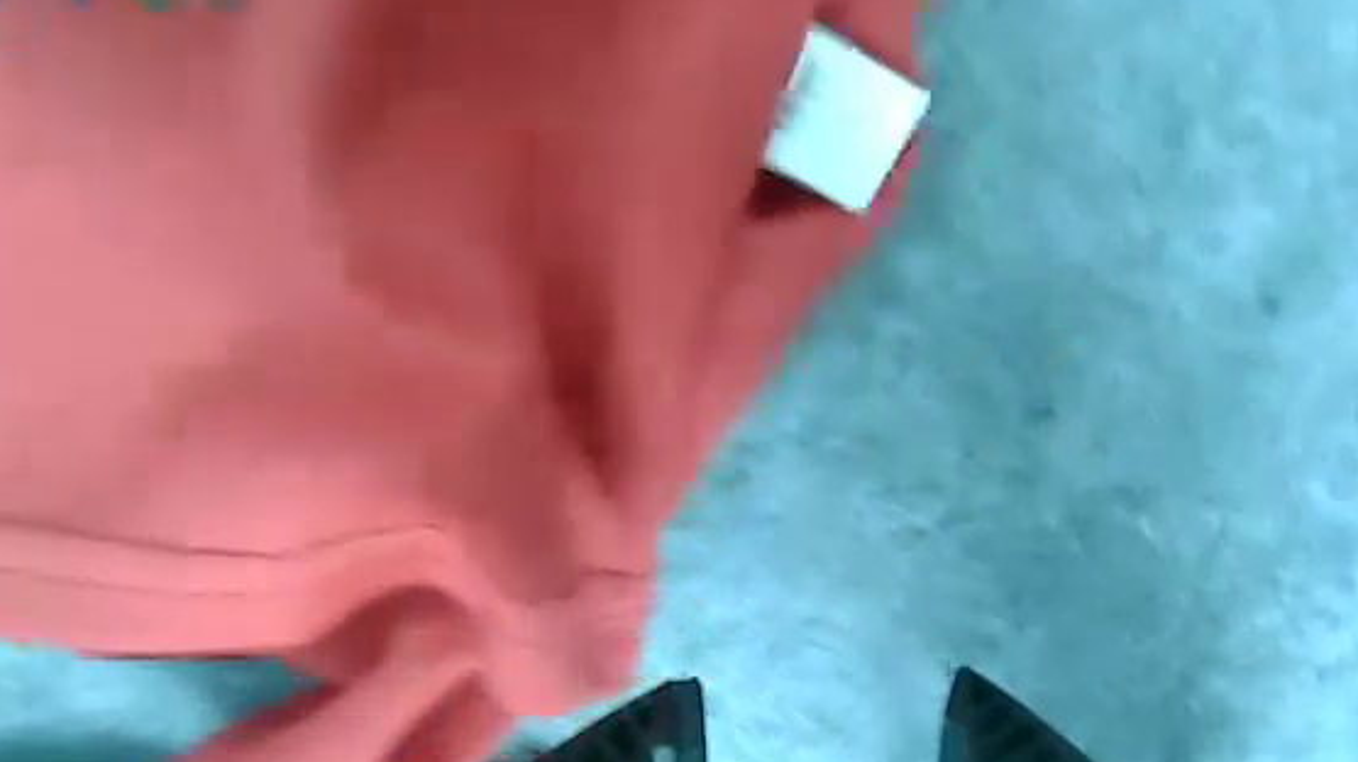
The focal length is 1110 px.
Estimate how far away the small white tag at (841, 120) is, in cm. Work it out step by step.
Real size ≈ 1.5 cm
Edge pixels: (808, 186), (873, 60)
Apparent size = sqrt((873 - 808)^2 + (186 - 60)^2) = 142 px
Distance from the camera = focal length * real size / apparent size = 1110 * 1.5 / 142 = 11.7 cm
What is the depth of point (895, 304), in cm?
14.4
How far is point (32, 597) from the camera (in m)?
0.144
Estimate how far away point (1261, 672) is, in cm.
20.4
